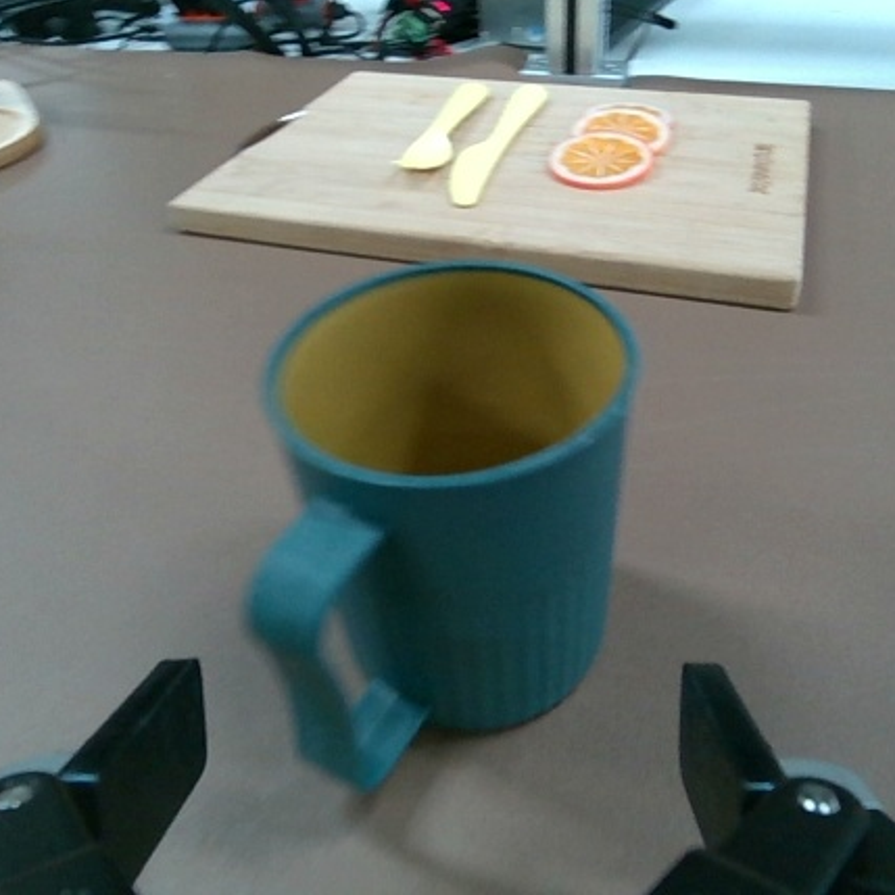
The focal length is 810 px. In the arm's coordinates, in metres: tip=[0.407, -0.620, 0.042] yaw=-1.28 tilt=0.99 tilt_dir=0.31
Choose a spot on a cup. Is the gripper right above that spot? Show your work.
Cup: pixel (453, 499)
Spot straight below the gripper: (457, 820)
Error right in the picture ≈ 0.004 m
Error up in the picture ≈ 0.018 m
Picture right, in the arm's axes = (cos(yaw), sin(yaw)) = (cos(-1.28), sin(-1.28)) = (0.287, -0.958)
Picture up, in the arm's axes = (-sin(yaw), cos(yaw)) = (0.958, 0.287)
Move = error right × picture right + error up × picture up = 0.004 × (0.287, -0.958) + 0.018 × (0.958, 0.287) = (0.018, 0.001) m
Goal = tip + move = (0.407, -0.620) + (0.018, 0.001) = (0.425, -0.619) m
Distance to move = √(0.018² + 0.001²) = 0.018 m
Lined up (within 0.02 m)? 0.018 < 0.02, so yes
